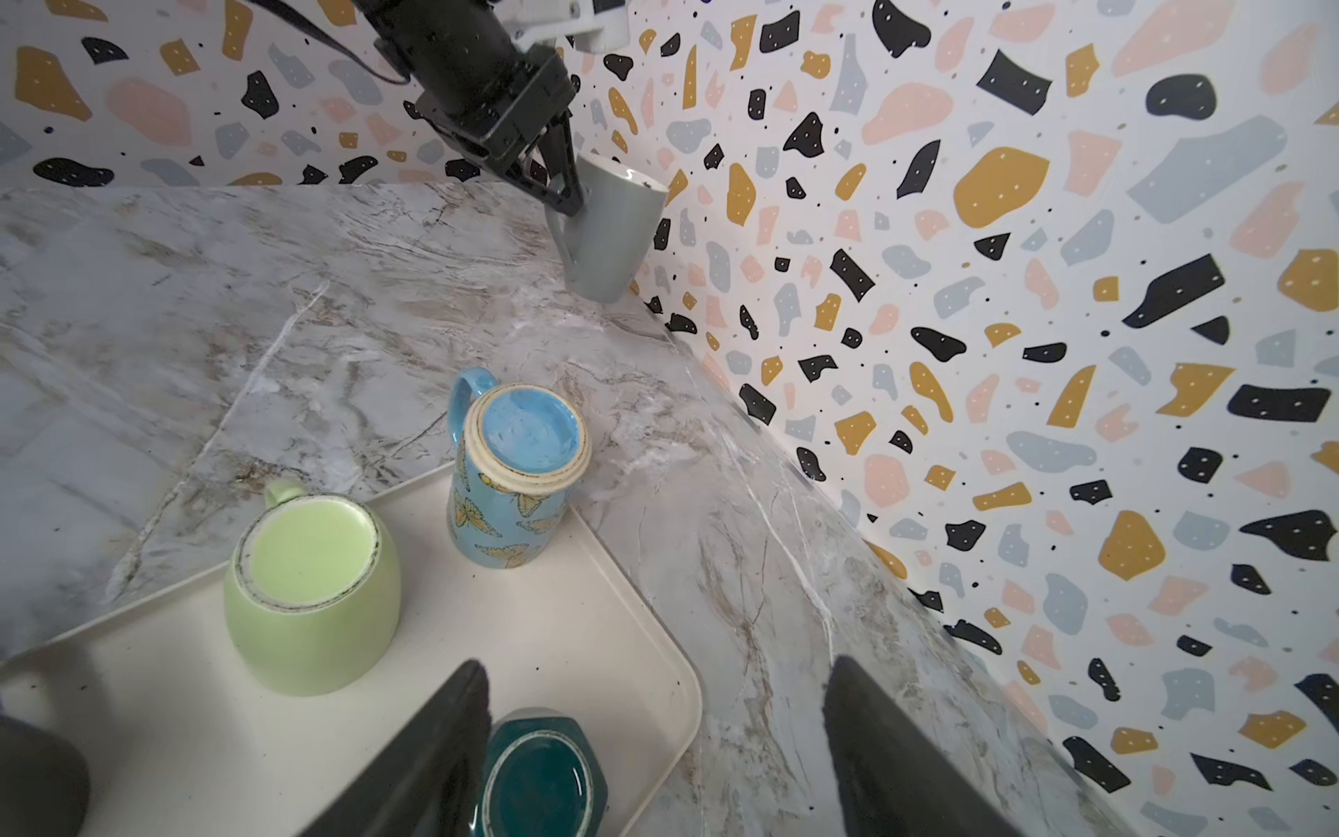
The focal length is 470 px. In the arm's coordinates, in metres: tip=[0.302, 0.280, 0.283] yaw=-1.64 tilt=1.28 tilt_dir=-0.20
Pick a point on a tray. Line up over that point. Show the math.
Tray: at (614, 637)
Going straight down, the gripper lands at: (510, 805)
Gap right in the image ≈ 0.076 m
Gap up in the image ≈ 0.113 m
Image right, in the arm's axes = (cos(yaw), sin(yaw)) = (cos(-1.64), sin(-1.64)) = (-0.069, -0.998)
Image up, in the arm's axes = (-sin(yaw), cos(yaw)) = (0.998, -0.069)
Move = gap right × image right + gap up × image up = 0.076 × (-0.069, -0.998) + 0.113 × (0.998, -0.069) = (0.108, -0.084) m
Target = tip + move = (0.302, 0.280) + (0.108, -0.084) = (0.410, 0.196) m
Distance to move = √(0.108² + (-0.084)²) = 0.137 m
Lined up before the move (within 0.02 m)? 0.137 ≥ 0.02, so no
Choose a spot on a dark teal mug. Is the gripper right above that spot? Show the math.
Dark teal mug: at (541, 770)
Going straight down, the gripper lands at: (510, 805)
Gap right in the image ≈ 0.011 m
Gap up in the image ≈ 0.012 m
Image right, in the arm's axes = (cos(yaw), sin(yaw)) = (cos(-1.64), sin(-1.64)) = (-0.069, -0.998)
Image up, in the arm's axes = (-sin(yaw), cos(yaw)) = (0.998, -0.069)
Move = gap right × image right + gap up × image up = 0.011 × (-0.069, -0.998) + 0.012 × (0.998, -0.069) = (0.011, -0.012) m
Target = tip + move = (0.302, 0.280) + (0.011, -0.012) = (0.313, 0.268) m
Distance to move = √(0.011² + (-0.012)²) = 0.016 m
Lined up (within 0.02 m)? 0.016 < 0.02, so yes
